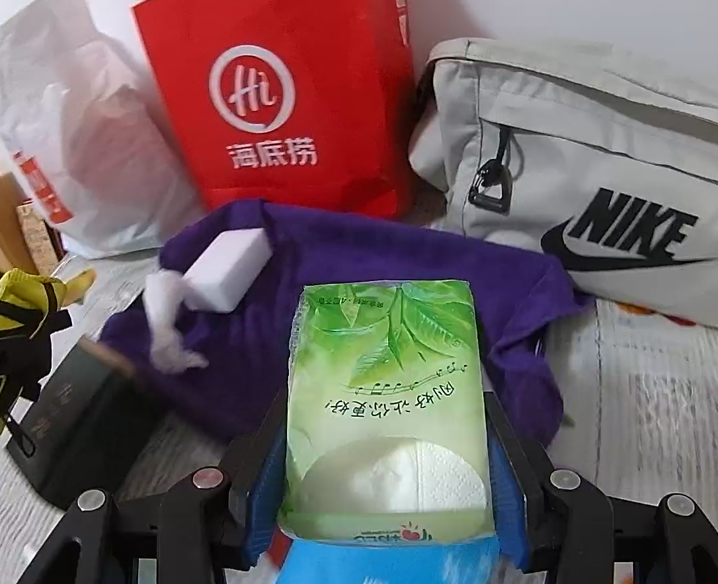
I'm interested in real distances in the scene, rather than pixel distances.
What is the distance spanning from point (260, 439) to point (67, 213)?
433 millimetres

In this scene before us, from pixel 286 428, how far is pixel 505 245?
249mm

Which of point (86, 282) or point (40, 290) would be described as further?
point (86, 282)

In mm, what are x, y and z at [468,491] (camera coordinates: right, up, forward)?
(25, -47, 84)

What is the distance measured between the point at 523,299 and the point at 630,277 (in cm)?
8.7

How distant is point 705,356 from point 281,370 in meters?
0.333

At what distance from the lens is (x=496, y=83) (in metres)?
0.244

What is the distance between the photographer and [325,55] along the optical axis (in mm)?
277

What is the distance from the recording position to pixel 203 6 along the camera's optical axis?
263 mm

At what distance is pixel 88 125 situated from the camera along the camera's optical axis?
0.325 m

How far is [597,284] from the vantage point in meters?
0.273

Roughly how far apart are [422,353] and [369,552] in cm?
10.2

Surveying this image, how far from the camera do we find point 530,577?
0.164 metres

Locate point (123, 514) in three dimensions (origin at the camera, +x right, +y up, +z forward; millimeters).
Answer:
(-51, -47, 67)

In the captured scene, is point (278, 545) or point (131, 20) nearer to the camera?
point (278, 545)

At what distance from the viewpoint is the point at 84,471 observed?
0.680 feet

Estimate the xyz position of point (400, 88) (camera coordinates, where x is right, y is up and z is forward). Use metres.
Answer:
(0.034, 0.179, 0.327)

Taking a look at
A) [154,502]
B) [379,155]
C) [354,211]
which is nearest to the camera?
[154,502]

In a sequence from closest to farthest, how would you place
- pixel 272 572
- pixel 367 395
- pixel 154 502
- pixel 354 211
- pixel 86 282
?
1. pixel 154 502
2. pixel 367 395
3. pixel 272 572
4. pixel 354 211
5. pixel 86 282

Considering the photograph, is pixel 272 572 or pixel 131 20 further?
pixel 131 20

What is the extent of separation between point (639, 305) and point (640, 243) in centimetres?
6.8

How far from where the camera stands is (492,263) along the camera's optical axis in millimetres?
301

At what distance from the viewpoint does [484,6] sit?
1.008 feet
